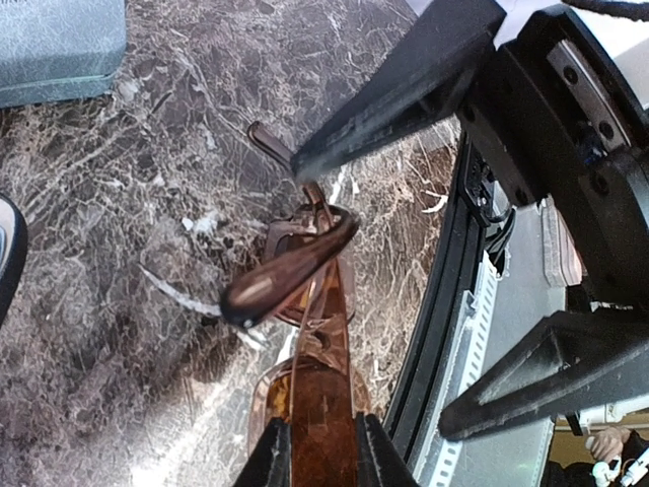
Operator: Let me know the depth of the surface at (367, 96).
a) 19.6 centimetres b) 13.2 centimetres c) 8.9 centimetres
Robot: c
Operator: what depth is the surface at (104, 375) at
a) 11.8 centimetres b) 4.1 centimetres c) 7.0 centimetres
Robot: a
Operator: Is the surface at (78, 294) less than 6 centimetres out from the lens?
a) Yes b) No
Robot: b
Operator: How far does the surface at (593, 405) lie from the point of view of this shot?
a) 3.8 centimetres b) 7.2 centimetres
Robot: b
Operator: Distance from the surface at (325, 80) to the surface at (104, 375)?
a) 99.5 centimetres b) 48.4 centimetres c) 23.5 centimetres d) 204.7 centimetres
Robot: c
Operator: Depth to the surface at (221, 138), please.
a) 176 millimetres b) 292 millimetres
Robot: a
